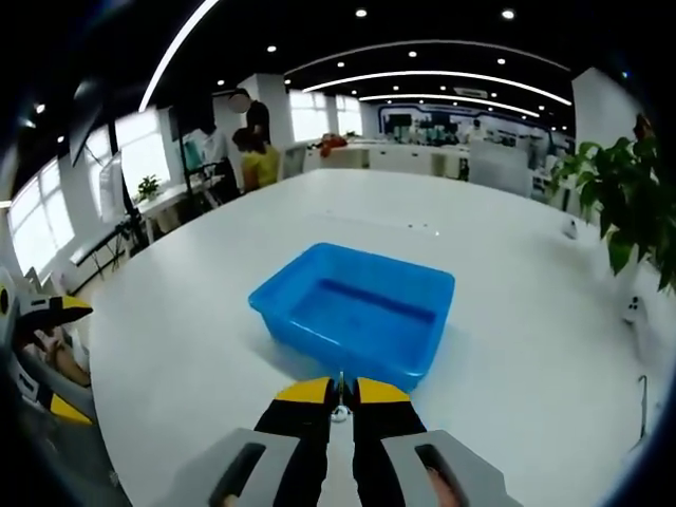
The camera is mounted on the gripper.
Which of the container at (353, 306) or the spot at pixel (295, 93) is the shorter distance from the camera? The container at (353, 306).
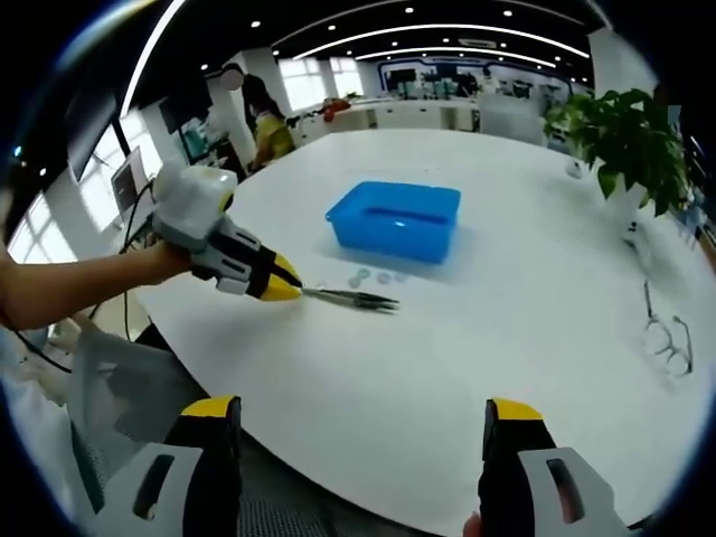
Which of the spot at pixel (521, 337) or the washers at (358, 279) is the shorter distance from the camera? The spot at pixel (521, 337).
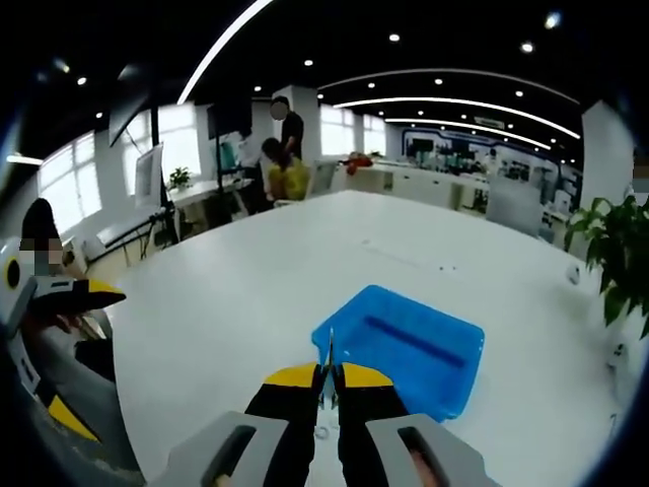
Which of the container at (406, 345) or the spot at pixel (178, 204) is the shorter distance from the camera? The container at (406, 345).
